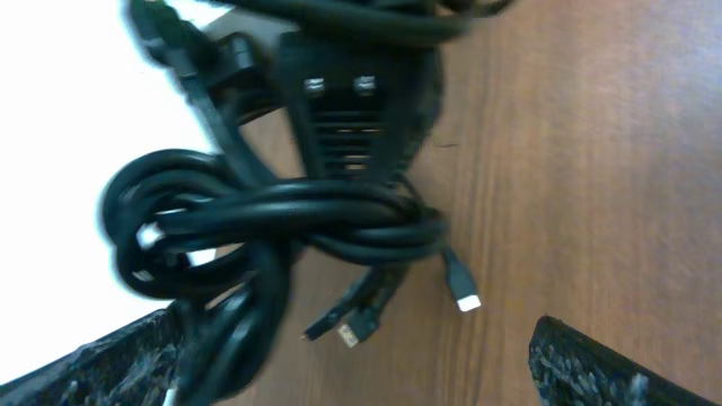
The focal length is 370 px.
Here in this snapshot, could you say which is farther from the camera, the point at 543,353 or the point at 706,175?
the point at 706,175

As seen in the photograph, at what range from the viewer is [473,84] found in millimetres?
347

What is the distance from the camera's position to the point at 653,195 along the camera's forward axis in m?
0.24

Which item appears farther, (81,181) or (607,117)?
(81,181)

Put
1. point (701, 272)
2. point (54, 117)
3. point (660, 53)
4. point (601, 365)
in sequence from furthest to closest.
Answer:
point (54, 117)
point (660, 53)
point (701, 272)
point (601, 365)

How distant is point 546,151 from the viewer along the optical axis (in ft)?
0.95

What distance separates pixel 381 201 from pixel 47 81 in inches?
19.80

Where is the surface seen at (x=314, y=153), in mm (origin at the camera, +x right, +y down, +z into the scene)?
(-19, -20, 146)

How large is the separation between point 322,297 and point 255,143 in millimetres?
278

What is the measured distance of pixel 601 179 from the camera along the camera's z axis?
262 mm

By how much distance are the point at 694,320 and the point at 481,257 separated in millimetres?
135

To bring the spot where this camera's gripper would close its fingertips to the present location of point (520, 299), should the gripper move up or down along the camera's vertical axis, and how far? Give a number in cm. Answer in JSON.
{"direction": "down", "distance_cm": 3.9}

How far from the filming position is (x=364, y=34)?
0.420 feet

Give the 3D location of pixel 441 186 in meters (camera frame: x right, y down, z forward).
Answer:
(0.075, -0.016, 0.343)

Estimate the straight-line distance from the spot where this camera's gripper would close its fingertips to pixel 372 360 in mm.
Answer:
276

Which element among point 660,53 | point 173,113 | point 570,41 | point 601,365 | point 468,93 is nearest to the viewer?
point 601,365

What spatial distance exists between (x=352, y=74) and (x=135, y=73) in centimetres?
47.2

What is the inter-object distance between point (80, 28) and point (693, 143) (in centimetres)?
61.6

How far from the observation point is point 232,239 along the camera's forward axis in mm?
96

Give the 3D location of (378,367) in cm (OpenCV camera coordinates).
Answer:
(1.6, 15.2, 34.1)

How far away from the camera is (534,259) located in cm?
27.8

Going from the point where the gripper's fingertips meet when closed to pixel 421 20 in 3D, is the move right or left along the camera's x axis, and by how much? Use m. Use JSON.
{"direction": "right", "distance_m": 0.021}

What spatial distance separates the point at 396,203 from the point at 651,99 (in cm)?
26.1

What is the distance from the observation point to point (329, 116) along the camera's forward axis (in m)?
0.15

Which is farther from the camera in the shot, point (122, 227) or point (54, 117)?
point (54, 117)

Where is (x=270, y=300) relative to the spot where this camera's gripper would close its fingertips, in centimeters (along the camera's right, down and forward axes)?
(-2.3, -0.8, 0.2)

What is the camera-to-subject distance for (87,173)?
1.440ft
